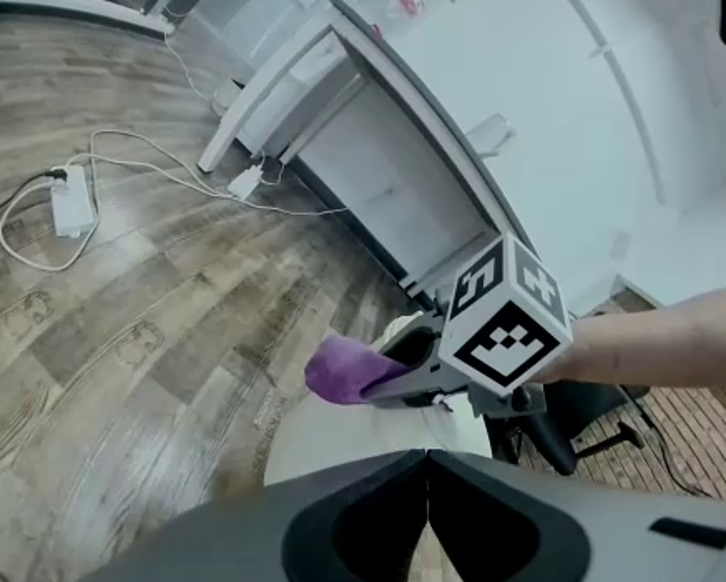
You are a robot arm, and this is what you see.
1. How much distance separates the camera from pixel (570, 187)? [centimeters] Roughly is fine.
125
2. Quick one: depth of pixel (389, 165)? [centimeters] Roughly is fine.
147
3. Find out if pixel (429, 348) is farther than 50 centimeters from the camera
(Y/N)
N
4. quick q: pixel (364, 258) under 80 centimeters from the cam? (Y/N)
N
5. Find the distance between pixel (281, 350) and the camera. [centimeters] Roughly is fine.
69
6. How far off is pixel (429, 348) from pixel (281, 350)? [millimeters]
569
